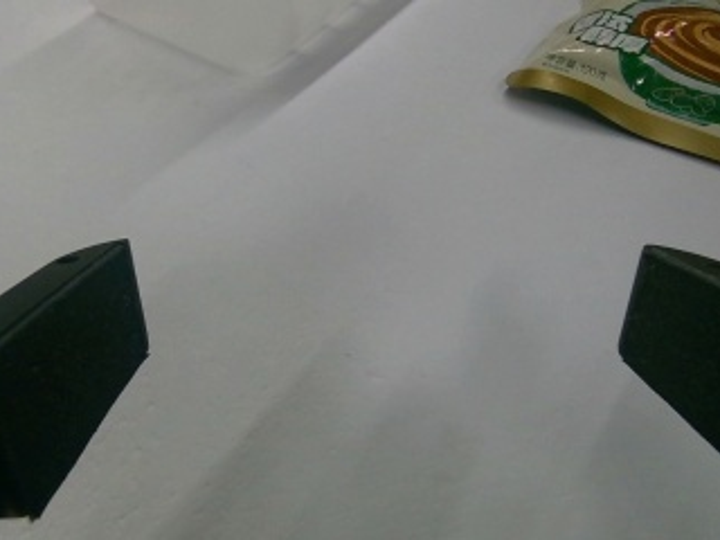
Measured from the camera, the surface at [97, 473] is thirteen centimetres away.
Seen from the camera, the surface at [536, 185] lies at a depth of seventeen centimetres.
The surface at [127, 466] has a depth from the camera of thirteen centimetres.
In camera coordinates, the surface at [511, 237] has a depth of sixteen centimetres.
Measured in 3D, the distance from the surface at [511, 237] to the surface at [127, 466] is thirteen centimetres.
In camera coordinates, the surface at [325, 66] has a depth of twenty-two centimetres.
